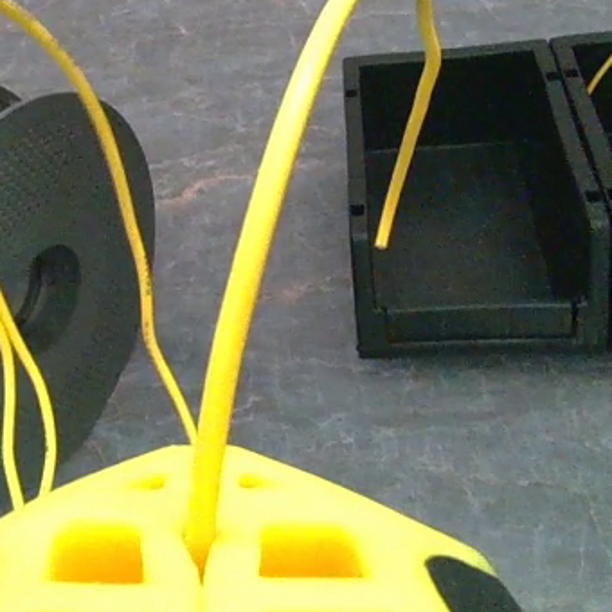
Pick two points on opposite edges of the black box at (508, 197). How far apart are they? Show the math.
Physical span ≈ 12.1 cm
Edge pixels: (350, 204), (602, 193)
Apparent span = √((602 − 350)² + (204 − 193)²) = 252 px
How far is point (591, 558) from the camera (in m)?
0.31
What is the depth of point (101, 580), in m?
0.07
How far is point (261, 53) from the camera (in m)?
0.58
